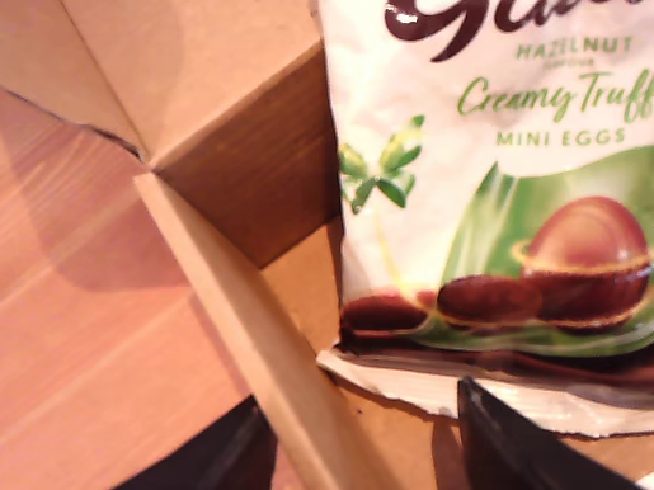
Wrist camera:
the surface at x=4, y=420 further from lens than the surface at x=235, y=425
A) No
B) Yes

B

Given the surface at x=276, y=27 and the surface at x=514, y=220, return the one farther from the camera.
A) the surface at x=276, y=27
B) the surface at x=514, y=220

A

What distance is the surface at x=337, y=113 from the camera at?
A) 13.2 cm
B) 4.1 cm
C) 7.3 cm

A

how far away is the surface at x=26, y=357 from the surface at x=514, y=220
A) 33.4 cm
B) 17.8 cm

B

